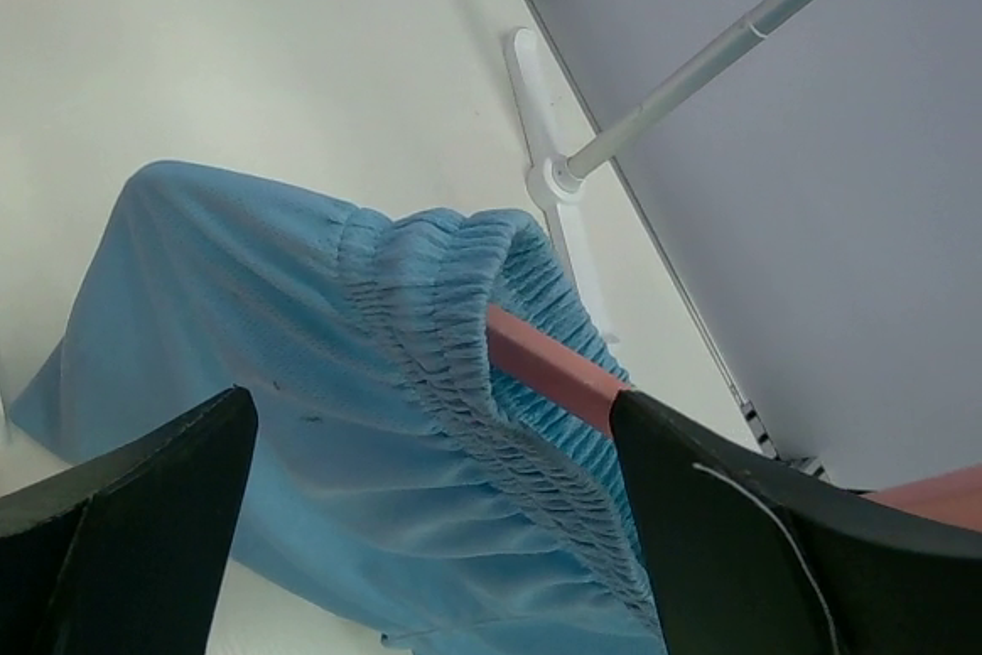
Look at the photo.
Input: How far does the gathered waistband @ 476,353 sit to either side of the jaws in m? Leave out the unit. Positive means right.
Output: +0.009
Input: i need the depth for the gathered waistband @ 476,353
[m] Leave out the unit.
Output: 0.149
